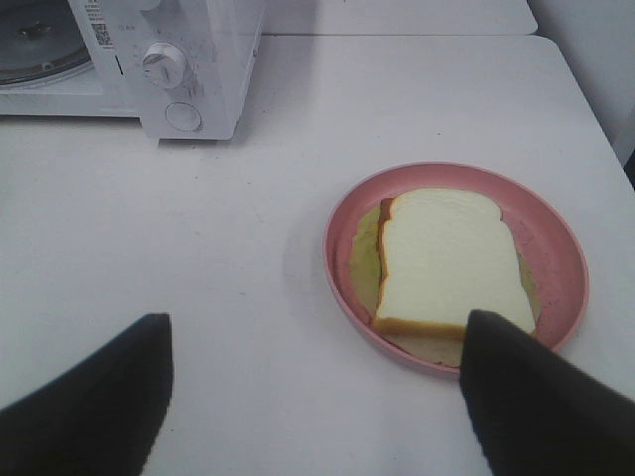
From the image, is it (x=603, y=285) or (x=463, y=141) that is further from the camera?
(x=463, y=141)

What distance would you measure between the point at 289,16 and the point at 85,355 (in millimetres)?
542

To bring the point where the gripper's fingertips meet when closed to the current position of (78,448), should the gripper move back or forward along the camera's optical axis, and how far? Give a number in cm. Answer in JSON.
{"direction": "back", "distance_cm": 4.6}

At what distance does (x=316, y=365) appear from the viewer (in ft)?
1.204

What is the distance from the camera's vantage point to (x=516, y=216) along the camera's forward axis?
1.460ft

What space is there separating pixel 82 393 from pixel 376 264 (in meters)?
0.334

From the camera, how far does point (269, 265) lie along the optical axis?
429 mm

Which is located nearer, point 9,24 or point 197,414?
point 197,414

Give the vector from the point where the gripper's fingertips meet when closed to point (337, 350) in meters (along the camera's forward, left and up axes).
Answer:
(0.254, -0.015, -0.069)

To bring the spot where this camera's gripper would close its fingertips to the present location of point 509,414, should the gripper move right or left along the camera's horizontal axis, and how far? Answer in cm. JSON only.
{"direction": "right", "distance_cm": 3.7}

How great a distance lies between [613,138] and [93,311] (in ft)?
1.819

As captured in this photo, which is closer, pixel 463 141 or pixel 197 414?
pixel 197 414

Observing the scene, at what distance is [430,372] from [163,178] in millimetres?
320

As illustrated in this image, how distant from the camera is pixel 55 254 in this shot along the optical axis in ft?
1.460

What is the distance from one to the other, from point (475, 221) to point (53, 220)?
1.259 feet

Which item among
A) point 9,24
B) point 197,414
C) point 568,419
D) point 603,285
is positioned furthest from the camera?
point 9,24

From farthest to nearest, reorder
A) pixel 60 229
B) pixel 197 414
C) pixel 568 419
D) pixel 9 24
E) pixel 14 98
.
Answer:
1. pixel 9 24
2. pixel 14 98
3. pixel 60 229
4. pixel 197 414
5. pixel 568 419

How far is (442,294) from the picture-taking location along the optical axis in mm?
354

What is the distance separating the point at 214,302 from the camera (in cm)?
40.6

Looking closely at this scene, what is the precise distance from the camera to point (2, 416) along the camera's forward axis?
75 millimetres

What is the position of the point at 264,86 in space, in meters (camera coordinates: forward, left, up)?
(0.611, 0.065, 0.162)

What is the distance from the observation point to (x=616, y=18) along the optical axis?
1.832 feet

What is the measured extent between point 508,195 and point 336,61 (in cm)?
30.5

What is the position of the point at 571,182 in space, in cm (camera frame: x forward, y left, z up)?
(49.1, -24.9, 3.5)

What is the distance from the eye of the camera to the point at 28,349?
0.385 metres

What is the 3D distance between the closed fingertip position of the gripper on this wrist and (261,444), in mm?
245

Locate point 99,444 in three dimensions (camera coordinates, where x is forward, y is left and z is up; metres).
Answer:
(0.082, 0.036, -0.037)
